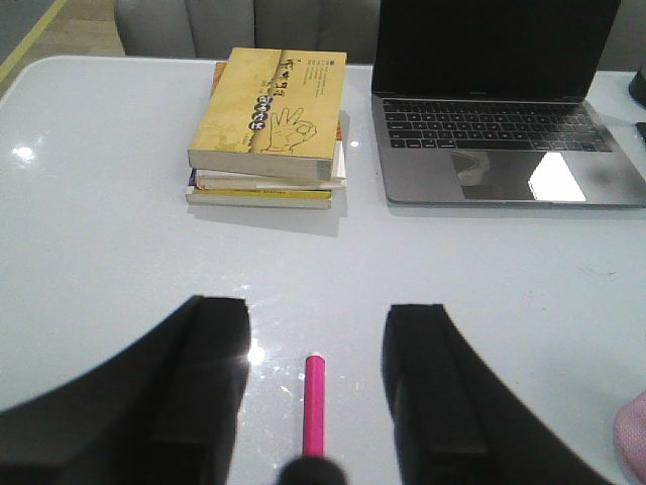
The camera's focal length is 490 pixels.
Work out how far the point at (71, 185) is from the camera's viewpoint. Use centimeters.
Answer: 53.7 cm
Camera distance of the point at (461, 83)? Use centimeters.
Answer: 67.4 cm
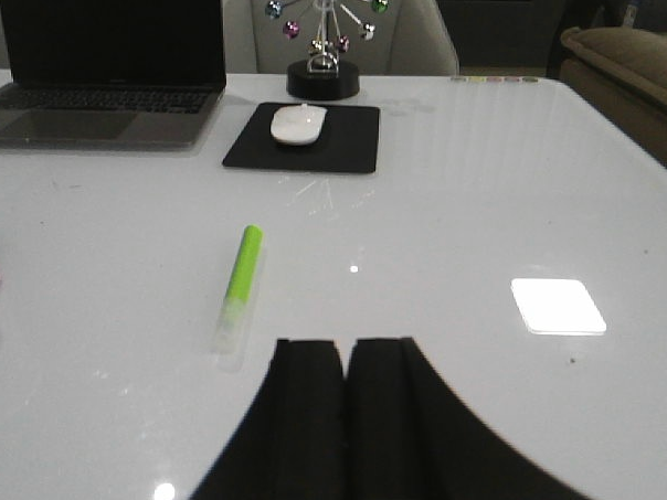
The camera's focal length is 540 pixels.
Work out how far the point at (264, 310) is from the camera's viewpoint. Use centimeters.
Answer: 38.1 cm
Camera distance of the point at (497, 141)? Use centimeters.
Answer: 64.9 cm
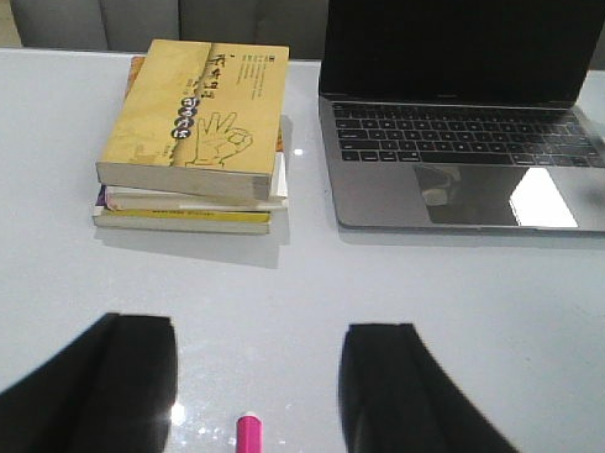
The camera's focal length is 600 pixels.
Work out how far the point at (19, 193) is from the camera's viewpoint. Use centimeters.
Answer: 54.1 cm
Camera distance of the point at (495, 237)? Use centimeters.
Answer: 56.3 cm
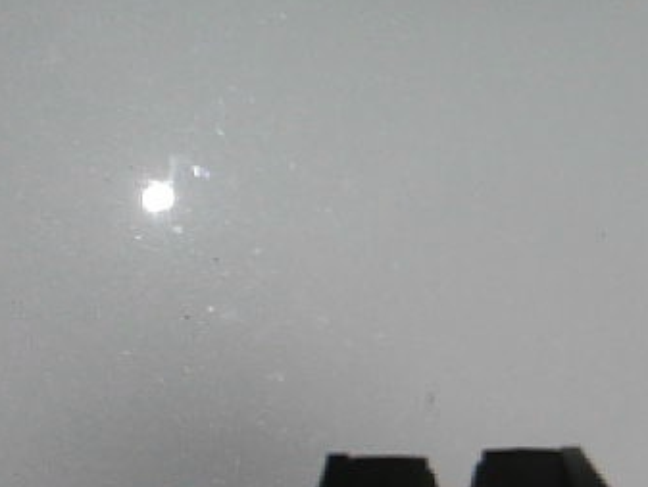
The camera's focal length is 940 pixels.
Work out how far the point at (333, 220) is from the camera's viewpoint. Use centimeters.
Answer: 39.4 cm
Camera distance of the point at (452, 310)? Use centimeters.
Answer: 37.3 cm
